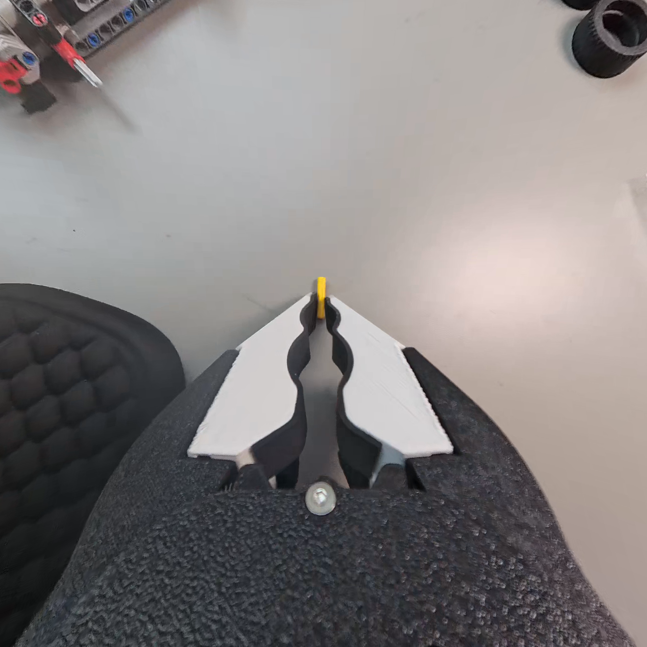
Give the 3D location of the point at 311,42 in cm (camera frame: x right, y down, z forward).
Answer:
(-0.8, -17.2, 16.6)

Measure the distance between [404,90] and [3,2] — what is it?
20.5 centimetres

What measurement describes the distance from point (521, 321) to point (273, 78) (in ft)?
0.69

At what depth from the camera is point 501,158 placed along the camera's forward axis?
0.557 feet

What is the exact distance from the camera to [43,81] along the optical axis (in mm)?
153

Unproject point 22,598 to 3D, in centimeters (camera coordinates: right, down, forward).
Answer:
(-13.1, 12.0, 11.8)

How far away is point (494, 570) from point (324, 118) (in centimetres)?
20.5

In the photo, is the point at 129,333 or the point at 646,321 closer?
the point at 129,333

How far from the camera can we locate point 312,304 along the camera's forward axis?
0.415 feet

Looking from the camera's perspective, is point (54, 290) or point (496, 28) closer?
point (54, 290)

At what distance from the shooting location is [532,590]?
4.1 cm

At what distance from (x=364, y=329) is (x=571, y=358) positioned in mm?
147

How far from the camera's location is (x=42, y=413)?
4.89 inches

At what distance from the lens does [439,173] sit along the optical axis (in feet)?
0.55

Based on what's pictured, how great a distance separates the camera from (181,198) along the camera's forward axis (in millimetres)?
155

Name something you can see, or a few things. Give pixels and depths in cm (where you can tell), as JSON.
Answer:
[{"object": "chassis", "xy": [42, 42], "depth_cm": 14.5}, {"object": "small yellow pin", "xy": [321, 292]}]

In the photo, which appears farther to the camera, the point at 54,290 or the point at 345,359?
the point at 54,290

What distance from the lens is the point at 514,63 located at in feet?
0.57
